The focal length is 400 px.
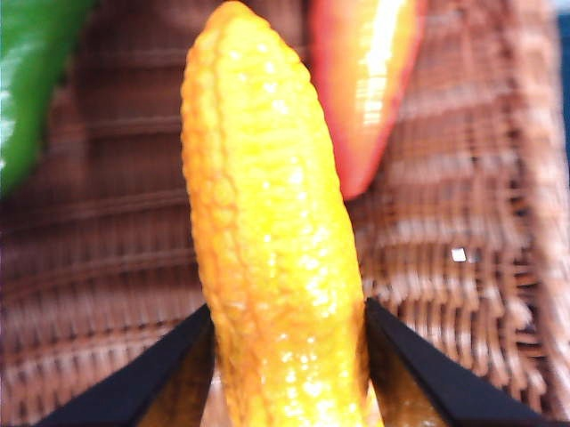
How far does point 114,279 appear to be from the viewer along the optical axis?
136 millimetres

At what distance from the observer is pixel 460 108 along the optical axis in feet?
0.402

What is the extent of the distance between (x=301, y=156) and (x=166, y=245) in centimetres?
6.7

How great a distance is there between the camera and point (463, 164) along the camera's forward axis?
12.5 cm

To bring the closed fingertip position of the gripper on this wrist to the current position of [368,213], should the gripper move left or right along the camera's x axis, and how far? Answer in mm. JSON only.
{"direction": "right", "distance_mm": 28}

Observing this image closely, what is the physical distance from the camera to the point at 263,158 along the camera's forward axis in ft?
0.305

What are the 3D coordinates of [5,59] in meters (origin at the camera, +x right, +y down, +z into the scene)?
(-0.070, -0.038, 0.099)

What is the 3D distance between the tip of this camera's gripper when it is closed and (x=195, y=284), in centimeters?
4.0

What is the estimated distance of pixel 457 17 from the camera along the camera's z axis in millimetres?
118

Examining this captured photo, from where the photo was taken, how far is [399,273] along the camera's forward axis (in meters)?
0.146

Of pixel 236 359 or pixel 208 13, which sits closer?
pixel 236 359

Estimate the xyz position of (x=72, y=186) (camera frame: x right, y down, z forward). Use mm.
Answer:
(-71, -9, 131)

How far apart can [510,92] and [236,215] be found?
0.270 feet

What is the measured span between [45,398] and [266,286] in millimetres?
96

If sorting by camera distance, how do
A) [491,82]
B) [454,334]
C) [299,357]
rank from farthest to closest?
[454,334], [491,82], [299,357]

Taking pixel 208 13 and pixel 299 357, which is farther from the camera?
pixel 208 13

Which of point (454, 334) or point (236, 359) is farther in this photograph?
point (454, 334)

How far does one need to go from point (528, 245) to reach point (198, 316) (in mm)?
94

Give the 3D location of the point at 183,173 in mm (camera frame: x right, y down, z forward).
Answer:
(-28, -10, 104)

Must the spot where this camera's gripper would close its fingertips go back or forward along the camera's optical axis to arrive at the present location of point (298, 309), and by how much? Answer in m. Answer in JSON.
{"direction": "back", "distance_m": 0.032}

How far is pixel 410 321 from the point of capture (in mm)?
144

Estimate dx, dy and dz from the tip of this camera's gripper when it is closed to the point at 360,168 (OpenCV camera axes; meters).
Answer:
(0.021, -0.044, 0.005)

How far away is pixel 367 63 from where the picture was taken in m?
0.116

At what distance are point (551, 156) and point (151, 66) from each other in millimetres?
125

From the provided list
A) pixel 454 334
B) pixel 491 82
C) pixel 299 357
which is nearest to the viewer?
pixel 299 357

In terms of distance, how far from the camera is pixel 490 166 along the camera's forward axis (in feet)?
0.391
